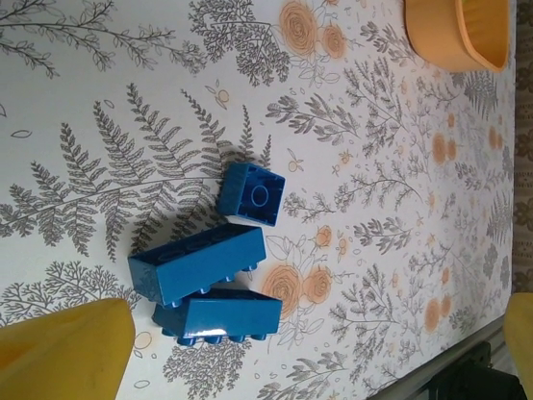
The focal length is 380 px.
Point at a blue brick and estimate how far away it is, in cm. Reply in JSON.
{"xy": [176, 270], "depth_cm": 17.5}
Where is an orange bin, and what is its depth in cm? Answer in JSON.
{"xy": [458, 35], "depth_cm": 36.0}
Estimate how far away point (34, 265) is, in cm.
15.9
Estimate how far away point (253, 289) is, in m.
0.248
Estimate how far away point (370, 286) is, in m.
0.352
